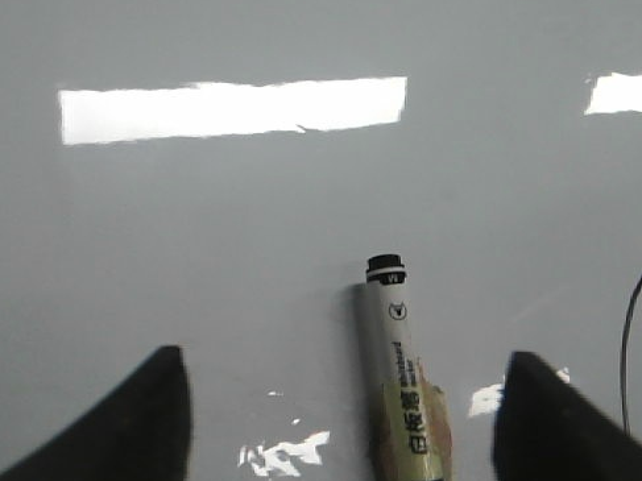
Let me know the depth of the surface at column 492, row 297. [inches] 11.2 inches
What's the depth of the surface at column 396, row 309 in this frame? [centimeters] 23.9 centimeters
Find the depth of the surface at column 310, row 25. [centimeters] 28.6 centimeters
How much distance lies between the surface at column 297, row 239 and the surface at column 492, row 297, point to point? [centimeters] 9.2 centimeters
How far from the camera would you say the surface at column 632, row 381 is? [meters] 0.300 meters
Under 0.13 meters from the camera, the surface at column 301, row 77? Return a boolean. False
